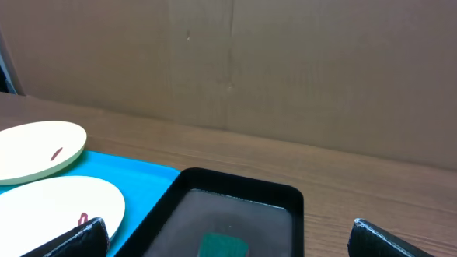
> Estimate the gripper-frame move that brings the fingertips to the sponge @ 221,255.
Left by 6 millimetres / down by 155 millimetres / forward by 123 millimetres.
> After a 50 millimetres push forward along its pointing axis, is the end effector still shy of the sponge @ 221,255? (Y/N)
Y.
